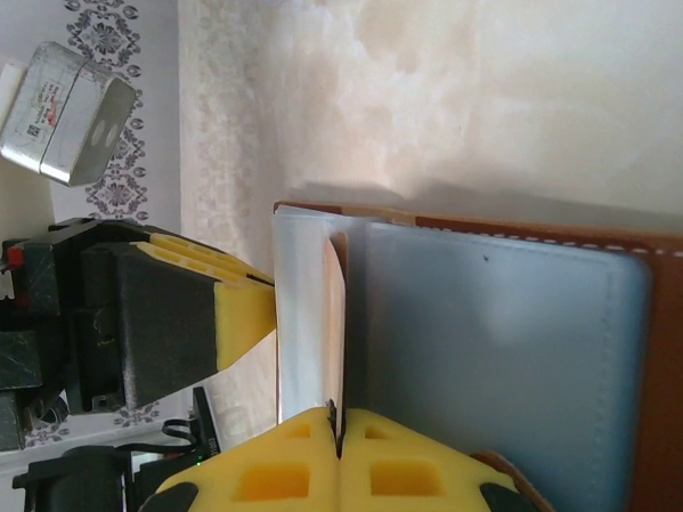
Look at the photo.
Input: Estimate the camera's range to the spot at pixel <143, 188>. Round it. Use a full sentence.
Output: The photo places the spot at pixel <143, 188> at a depth of 57 cm.
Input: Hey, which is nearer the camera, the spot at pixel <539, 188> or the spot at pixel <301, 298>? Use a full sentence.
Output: Between the spot at pixel <539, 188> and the spot at pixel <301, 298>, the lens is nearest to the spot at pixel <539, 188>.
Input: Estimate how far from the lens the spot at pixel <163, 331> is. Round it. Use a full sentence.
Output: The z-distance from the camera to the spot at pixel <163, 331> is 16 cm.
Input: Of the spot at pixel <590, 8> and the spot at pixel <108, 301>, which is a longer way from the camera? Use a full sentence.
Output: From the camera's viewpoint, the farther of the spot at pixel <590, 8> and the spot at pixel <108, 301> is the spot at pixel <108, 301>.
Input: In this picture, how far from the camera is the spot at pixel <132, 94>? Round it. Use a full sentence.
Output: The depth of the spot at pixel <132, 94> is 17 cm.
